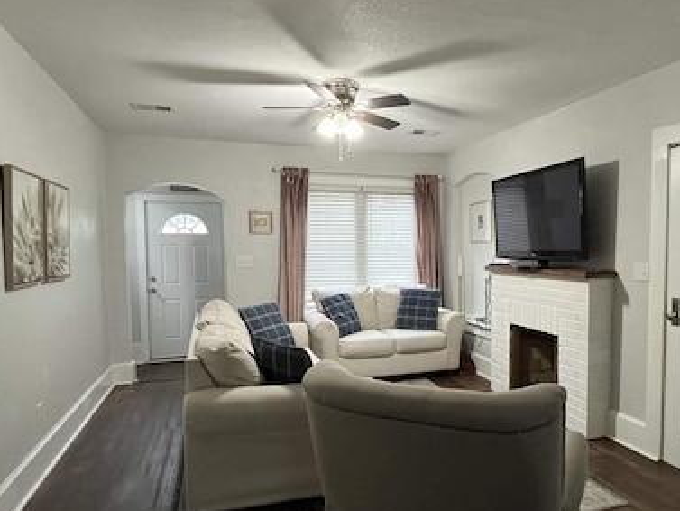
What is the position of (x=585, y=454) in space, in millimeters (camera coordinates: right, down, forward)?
(859, 692, 1613)

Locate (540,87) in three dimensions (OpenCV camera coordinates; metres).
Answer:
(1.41, -1.17, 3.38)

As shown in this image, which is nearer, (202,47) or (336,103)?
(202,47)

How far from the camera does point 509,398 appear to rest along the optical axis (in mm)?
1205

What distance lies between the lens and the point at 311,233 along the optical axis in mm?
5768

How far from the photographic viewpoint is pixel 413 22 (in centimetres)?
248

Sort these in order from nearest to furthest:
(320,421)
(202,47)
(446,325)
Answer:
1. (320,421)
2. (202,47)
3. (446,325)

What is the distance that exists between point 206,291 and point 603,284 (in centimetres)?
494

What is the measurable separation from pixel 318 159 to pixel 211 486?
12.8ft

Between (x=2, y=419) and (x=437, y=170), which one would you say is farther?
(x=437, y=170)

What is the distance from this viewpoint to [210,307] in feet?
12.6

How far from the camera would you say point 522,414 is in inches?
45.6

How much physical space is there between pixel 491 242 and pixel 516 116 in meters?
1.39

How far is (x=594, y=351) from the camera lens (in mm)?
3269

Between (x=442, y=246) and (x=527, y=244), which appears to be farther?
(x=442, y=246)

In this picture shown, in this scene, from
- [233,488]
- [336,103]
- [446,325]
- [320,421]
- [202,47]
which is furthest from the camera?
[446,325]

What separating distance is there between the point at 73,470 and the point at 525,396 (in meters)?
3.00

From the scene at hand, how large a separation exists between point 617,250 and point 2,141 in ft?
12.2

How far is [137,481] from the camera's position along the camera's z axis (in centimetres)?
298

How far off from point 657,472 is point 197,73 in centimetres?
375

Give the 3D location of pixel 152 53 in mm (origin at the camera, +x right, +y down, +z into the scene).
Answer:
(-1033, -1135, 3016)

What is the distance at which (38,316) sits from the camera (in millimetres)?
3220

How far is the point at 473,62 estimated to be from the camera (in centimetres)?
297
